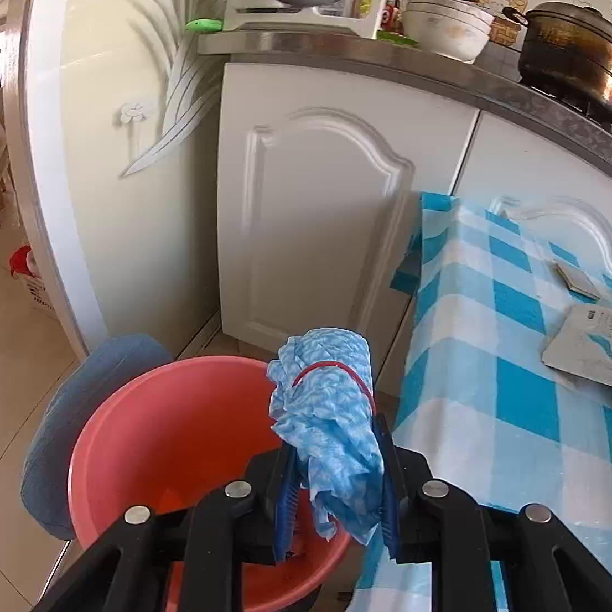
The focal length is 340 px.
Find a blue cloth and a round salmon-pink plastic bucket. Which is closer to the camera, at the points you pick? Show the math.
Blue cloth: at (322, 416), depth ≈ 9.7 cm
Round salmon-pink plastic bucket: at (181, 431), depth ≈ 29.9 cm
Compare the depths: 9.7 < 29.9
Answer: blue cloth
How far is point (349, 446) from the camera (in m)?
0.091
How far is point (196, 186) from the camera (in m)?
0.611
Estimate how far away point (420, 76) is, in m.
0.337
